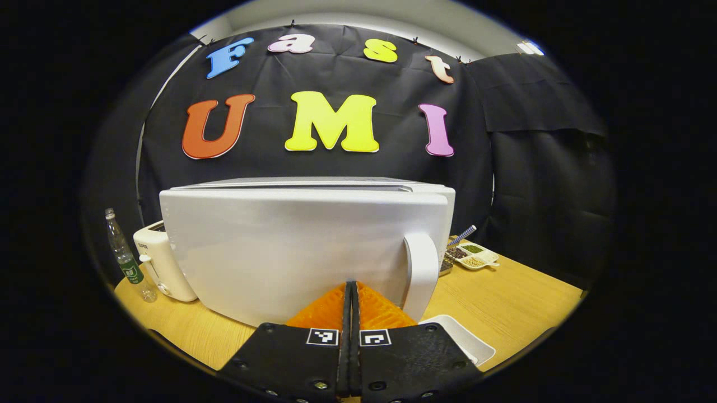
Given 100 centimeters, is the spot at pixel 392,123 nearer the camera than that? yes
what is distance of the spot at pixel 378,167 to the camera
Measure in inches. 25.4 inches
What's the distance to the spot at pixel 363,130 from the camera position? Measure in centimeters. 61.7 centimeters
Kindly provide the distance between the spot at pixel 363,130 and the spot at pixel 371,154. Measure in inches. 4.4 inches
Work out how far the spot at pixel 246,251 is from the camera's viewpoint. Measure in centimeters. 12.8 centimeters
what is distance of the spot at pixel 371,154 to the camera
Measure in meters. 0.636 meters
